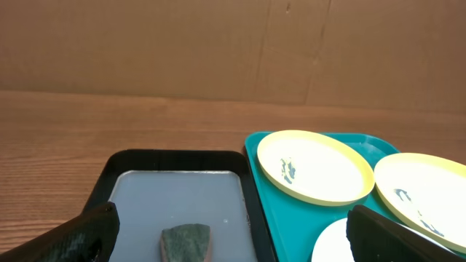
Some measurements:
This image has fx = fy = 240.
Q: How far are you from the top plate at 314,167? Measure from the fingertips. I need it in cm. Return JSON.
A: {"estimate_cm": 33.4}
